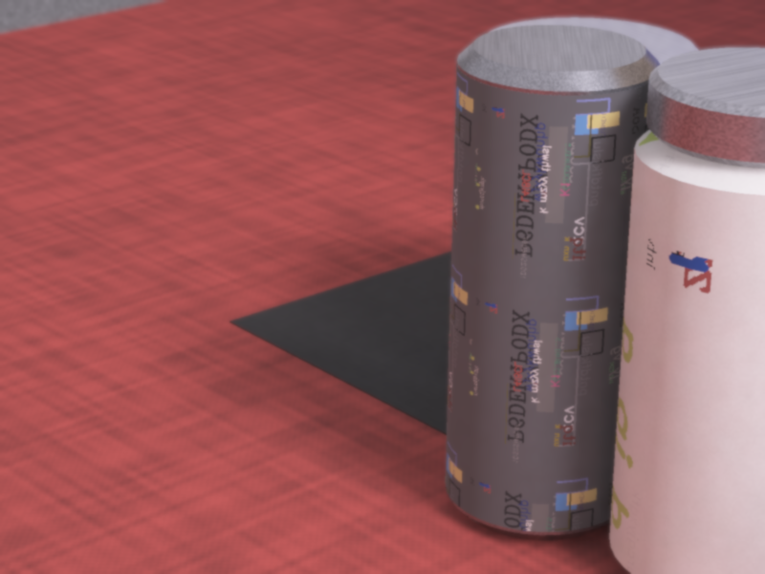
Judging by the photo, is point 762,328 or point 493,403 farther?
point 493,403

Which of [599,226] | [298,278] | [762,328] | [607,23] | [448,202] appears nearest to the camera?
[762,328]

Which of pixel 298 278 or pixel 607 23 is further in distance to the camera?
pixel 298 278

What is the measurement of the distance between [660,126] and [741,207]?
29 millimetres

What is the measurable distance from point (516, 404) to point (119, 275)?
23.8 cm

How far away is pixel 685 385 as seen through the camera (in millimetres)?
476

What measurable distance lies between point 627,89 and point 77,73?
512mm

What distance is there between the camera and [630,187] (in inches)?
19.62

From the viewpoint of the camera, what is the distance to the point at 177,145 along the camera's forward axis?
0.849m

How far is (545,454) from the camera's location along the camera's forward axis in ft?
1.706

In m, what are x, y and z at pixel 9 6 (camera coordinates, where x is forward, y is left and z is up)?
(3.494, 0.674, 0.506)

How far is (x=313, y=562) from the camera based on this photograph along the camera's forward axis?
52.4cm

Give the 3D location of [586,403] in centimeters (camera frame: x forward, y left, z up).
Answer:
(51.6, -5.4, -3.1)

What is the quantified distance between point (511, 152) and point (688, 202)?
5.2 cm

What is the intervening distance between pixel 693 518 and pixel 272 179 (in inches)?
14.19

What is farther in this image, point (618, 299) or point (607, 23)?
point (607, 23)

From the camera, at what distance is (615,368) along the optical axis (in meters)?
0.517

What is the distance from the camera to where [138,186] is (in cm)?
80.0

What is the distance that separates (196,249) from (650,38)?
0.213 m

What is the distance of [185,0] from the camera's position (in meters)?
1.084

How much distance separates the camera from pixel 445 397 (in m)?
0.618

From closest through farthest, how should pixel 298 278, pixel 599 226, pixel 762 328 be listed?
pixel 762 328
pixel 599 226
pixel 298 278

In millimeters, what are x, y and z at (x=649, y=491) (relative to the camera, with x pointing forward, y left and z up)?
(494, -68, -52)
